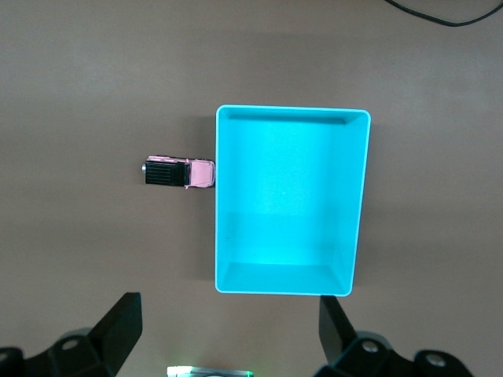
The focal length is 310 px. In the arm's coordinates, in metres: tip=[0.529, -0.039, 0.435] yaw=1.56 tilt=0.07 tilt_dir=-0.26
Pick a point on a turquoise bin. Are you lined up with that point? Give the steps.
Turquoise bin: pixel (291, 162)
Where the gripper would land: (249, 179)
Gap right in the image ≈ 0.081 m
Gap up in the image ≈ 0.031 m
Image right, in the arm's axes = (cos(yaw), sin(yaw)) = (cos(1.56), sin(1.56)) = (0.011, 1.000)
Image up, in the arm's axes = (-sin(yaw), cos(yaw)) = (-1.000, 0.011)
Move = gap right × image right + gap up × image up = 0.081 × (0.011, 1.000) + 0.031 × (-1.000, 0.011) = (-0.030, 0.081) m
Goal = tip + move = (0.529, -0.039) + (-0.030, 0.081) = (0.499, 0.042) m
Length of the move = √((-0.030)² + 0.081²) = 0.086 m
Lined up (within 0.02 m)? 0.086 ≥ 0.02, so no
